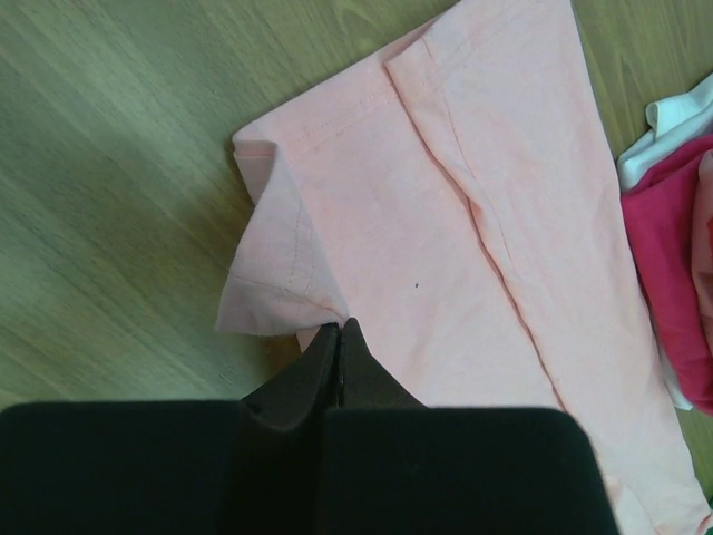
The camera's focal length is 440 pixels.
- I want to know how far the surface at [227, 443] is from the camera. Measure in centimetres. Round it.
- Approximately 4 centimetres
- I want to know how far the surface at [442, 162] is from the camera. Measure in centimetres. Round it.
- Approximately 24 centimetres
- I want to know how far the surface at [474, 88] is from the camera. Measure in centimetres. Round it.
- Approximately 24 centimetres
- I want to know how far the surface at [36, 115] is from the camera. Measure in centimetres. Round it.
- Approximately 16 centimetres
- I want to know how far the surface at [213, 382] is from the camera. Measure in centimetres. Round it.
- Approximately 21 centimetres
- I want to know how far the surface at [110, 332] is from the camera. Measure in centimetres. Round it.
- Approximately 18 centimetres
- What's the distance to the surface at [627, 297] from the camera position (centimetres)? Round it.
- Approximately 35 centimetres
